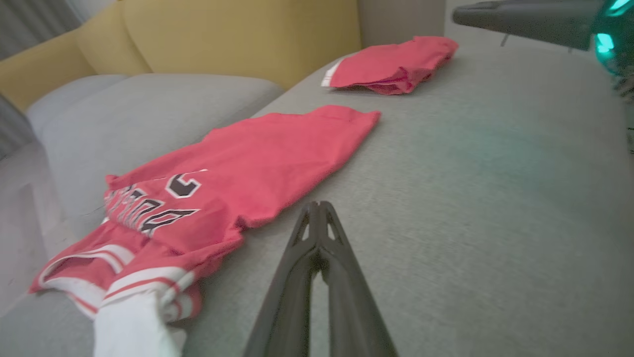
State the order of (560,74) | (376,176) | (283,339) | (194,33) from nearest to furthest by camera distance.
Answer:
(283,339) < (376,176) < (560,74) < (194,33)

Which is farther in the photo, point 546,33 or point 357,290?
point 546,33

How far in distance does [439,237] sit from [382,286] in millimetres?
58

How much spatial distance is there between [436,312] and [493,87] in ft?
1.008

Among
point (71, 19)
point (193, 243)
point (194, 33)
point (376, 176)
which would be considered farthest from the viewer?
point (71, 19)

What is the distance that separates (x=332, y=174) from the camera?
241 millimetres

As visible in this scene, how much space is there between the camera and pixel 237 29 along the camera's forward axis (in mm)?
683

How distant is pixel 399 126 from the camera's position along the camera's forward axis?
0.913ft

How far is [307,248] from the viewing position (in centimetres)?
8.2

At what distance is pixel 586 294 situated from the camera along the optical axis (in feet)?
0.467

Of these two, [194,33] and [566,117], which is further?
[194,33]

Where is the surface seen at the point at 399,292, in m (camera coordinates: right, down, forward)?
(0.054, 0.067, 0.157)

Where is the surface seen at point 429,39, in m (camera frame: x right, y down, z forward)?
(0.160, -0.215, 0.338)

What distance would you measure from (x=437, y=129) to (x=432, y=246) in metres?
0.147

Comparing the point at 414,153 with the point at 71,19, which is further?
the point at 71,19

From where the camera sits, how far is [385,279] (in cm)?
16.4

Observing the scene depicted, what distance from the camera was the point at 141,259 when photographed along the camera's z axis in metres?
0.178

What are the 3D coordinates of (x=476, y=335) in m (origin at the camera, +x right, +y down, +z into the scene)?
(0.092, 0.084, 0.136)

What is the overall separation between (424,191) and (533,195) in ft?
0.281

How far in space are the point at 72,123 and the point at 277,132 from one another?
0.875 metres

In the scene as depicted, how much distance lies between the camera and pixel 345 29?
70.8 cm

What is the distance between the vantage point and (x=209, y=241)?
0.651 feet

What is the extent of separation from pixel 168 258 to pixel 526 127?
347 mm
